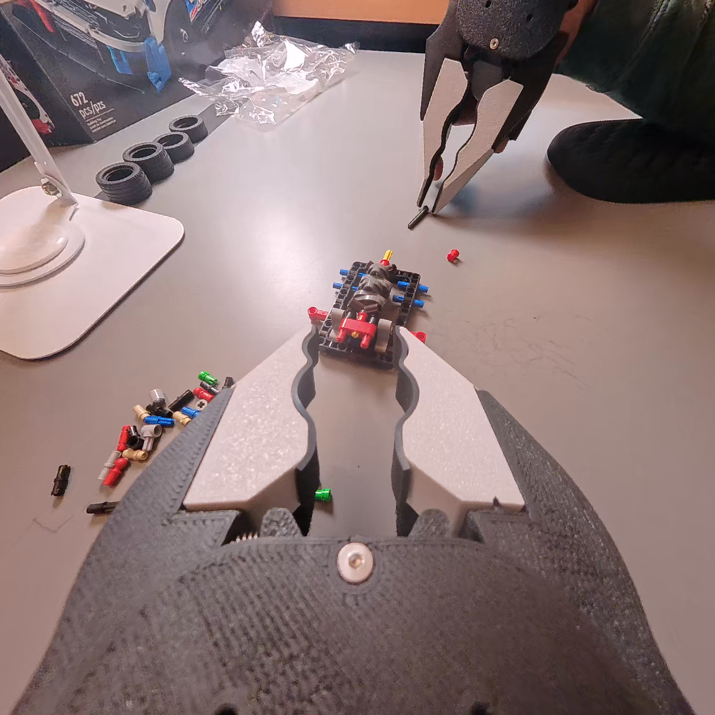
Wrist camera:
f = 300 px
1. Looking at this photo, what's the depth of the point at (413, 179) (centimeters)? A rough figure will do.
Roughly 32 cm.
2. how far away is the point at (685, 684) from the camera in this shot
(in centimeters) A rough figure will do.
Estimated at 12 cm.
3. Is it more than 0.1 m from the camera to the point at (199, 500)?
no
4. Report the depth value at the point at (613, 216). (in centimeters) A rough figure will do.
Around 28 cm.
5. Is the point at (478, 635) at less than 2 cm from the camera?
no
